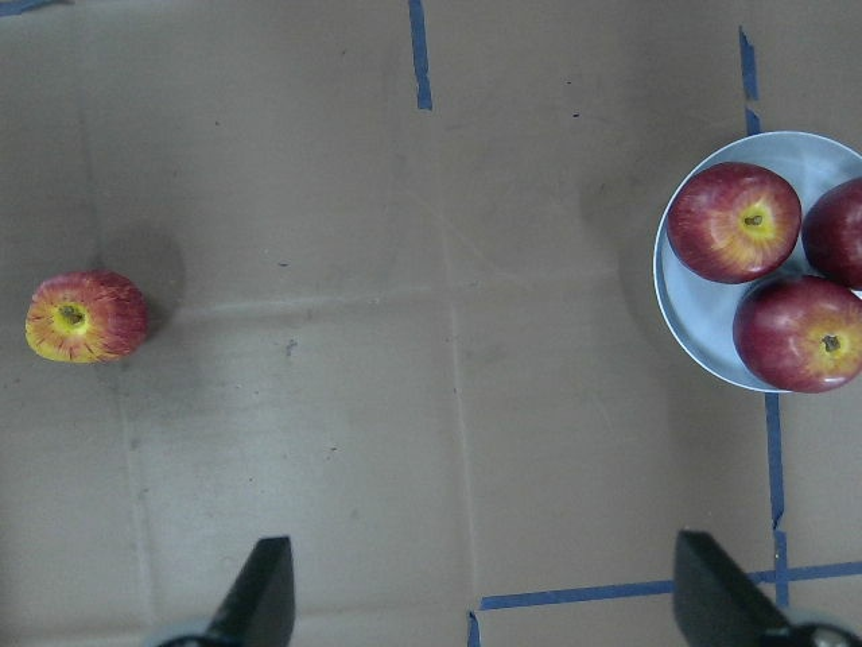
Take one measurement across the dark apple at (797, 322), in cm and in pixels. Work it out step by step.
True size ≈ 7.4 cm
Edge pixels: (797, 276), (797, 391)
Size in the image = 391 - 276 = 115 px
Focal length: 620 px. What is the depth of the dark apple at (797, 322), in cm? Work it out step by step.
Depth = focal length × true size / size in the image = 620 × 7.4 / 115 = 39.9 cm
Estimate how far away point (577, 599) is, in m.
0.47
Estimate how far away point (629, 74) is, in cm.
44.7
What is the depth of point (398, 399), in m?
0.46
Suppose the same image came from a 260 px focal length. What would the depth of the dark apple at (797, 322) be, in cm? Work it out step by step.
Depth = focal length × true size / size in the image = 260 × 7.4 / 115 = 16.7 cm
